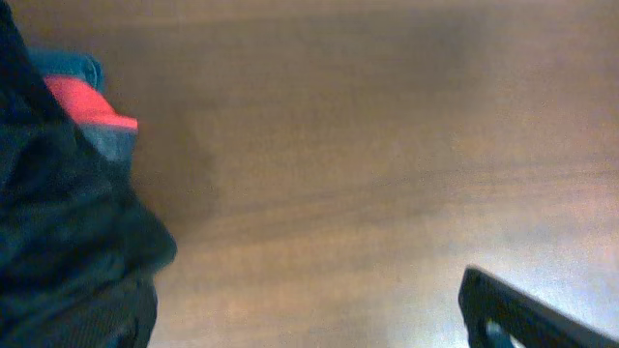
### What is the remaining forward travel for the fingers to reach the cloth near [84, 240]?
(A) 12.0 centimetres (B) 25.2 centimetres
(A) 12.0 centimetres

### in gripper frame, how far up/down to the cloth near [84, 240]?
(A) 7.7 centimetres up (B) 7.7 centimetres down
(B) 7.7 centimetres down

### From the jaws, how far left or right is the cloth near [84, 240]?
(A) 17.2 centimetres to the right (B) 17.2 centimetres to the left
(B) 17.2 centimetres to the left

